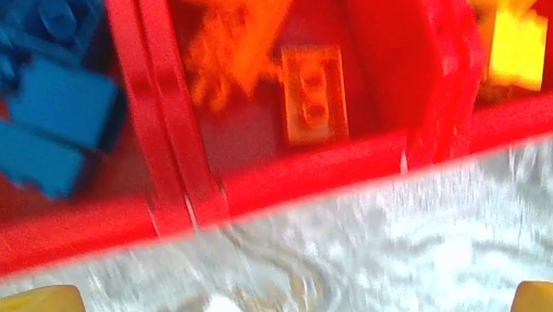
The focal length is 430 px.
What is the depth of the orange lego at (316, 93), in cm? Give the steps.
Actual size ≈ 3.1 cm
Endpoints: (284, 96), (343, 91)
Size in the image = √((343 - 284)² + (96 - 91)²) = 59 px
Distance = focal length × actual size / size in the image = 430 × 3.1 / 59 = 22.6 cm
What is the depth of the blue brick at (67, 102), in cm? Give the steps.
Actual size ≈ 3.3 cm
Endpoints: (56, 137), (79, 69)
Size in the image = √((79 - 56)² + (137 - 69)²) = 72 px
Distance = focal length × actual size / size in the image = 430 × 3.3 / 72 = 19.7 cm
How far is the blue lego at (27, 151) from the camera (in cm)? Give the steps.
Actual size ≈ 2.4 cm
Endpoints: (14, 183), (35, 134)
Size in the image = √((35 - 14)² + (183 - 134)²) = 53 px
Distance = focal length × actual size / size in the image = 430 × 2.4 / 53 = 19.5 cm
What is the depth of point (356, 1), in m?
0.23
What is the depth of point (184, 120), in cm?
15.3
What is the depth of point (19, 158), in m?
0.19
